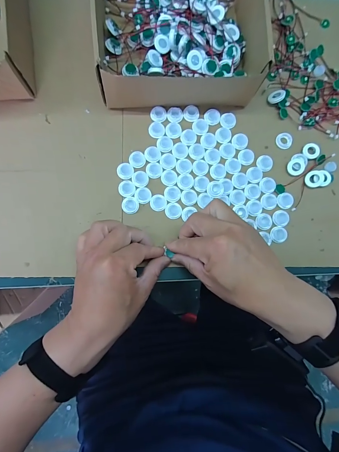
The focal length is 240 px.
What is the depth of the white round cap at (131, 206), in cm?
32.7
